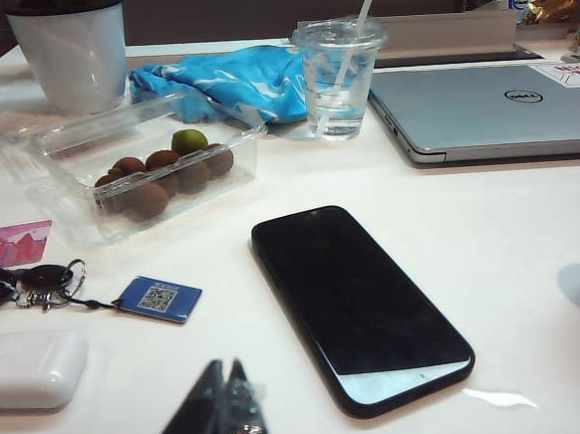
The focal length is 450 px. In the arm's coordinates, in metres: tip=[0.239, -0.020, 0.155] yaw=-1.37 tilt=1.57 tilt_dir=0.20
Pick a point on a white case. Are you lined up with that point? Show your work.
White case: pixel (27, 367)
Going straight down, the gripper lands: below the image
Error right in the image ≈ -0.123 m
Error up in the image ≈ 0.099 m
Image right, in the arm's axes = (cos(yaw), sin(yaw)) = (cos(-1.37), sin(-1.37)) = (0.199, -0.980)
Image up, in the arm's axes = (-sin(yaw), cos(yaw)) = (0.980, 0.199)
Move = error right × image right + error up × image up = -0.123 × (0.199, -0.980) + 0.099 × (0.980, 0.199) = (0.073, 0.140) m
Target = tip + move = (0.239, -0.020) + (0.073, 0.140) = (0.312, 0.120) m
Distance to move = √(0.073² + 0.140²) = 0.158 m
Lined up (within 0.02 m)? 0.158 ≥ 0.02, so no
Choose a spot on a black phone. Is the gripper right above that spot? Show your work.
Black phone: pixel (355, 301)
Going straight down, the gripper lands: below the image
Error right in the image ≈ 0.056 m
Error up in the image ≈ 0.153 m
Image right, in the arm's axes = (cos(yaw), sin(yaw)) = (cos(-1.37), sin(-1.37)) = (0.199, -0.980)
Image up, in the arm's axes = (-sin(yaw), cos(yaw)) = (0.980, 0.199)
Move = error right × image right + error up × image up = 0.056 × (0.199, -0.980) + 0.153 × (0.980, 0.199) = (0.161, -0.024) m
Target = tip + move = (0.239, -0.020) + (0.161, -0.024) = (0.400, -0.044) m
Distance to move = √(0.161² + (-0.024)²) = 0.163 m
Lined up (within 0.02 m)? 0.163 ≥ 0.02, so no
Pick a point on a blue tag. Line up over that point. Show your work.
Blue tag: pixel (158, 299)
Going straight down, the gripper lands: below the image
Error right in the image ≈ -0.070 m
Error up in the image ≈ 0.162 m
Image right, in the arm's axes = (cos(yaw), sin(yaw)) = (cos(-1.37), sin(-1.37)) = (0.199, -0.980)
Image up, in the arm's axes = (-sin(yaw), cos(yaw)) = (0.980, 0.199)
Move = error right × image right + error up × image up = -0.070 × (0.199, -0.980) + 0.162 × (0.980, 0.199) = (0.145, 0.101) m
Target = tip + move = (0.239, -0.020) + (0.145, 0.101) = (0.384, 0.081) m
Distance to move = √(0.145² + 0.101²) = 0.177 m
Lined up before the move (within 0.02 m)? 0.177 ≥ 0.02, so no
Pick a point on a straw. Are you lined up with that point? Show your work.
Straw: pixel (339, 78)
Going straight down, the gripper lands: below the image
Error right in the image ≈ 0.074 m
Error up in the image ≈ 0.385 m
Image right, in the arm's axes = (cos(yaw), sin(yaw)) = (cos(-1.37), sin(-1.37)) = (0.199, -0.980)
Image up, in the arm's axes = (-sin(yaw), cos(yaw)) = (0.980, 0.199)
Move = error right × image right + error up × image up = 0.074 × (0.199, -0.980) + 0.385 × (0.980, 0.199) = (0.392, 0.004) m
Target = tip + move = (0.239, -0.020) + (0.392, 0.004) = (0.631, -0.016) m
Distance to move = √(0.392² + 0.004²) = 0.392 m
Lined up (within 0.02 m)? 0.392 ≥ 0.02, so no
